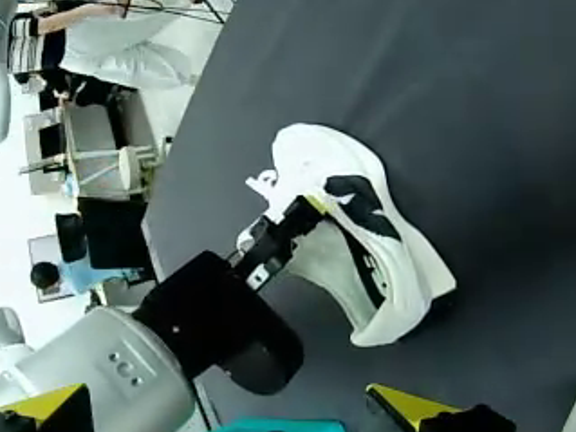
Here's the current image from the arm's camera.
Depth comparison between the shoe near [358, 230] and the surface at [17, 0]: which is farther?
the surface at [17, 0]
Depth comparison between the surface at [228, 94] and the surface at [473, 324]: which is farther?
the surface at [228, 94]
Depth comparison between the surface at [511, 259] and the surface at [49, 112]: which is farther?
the surface at [49, 112]
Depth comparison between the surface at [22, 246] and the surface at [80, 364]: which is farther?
the surface at [22, 246]
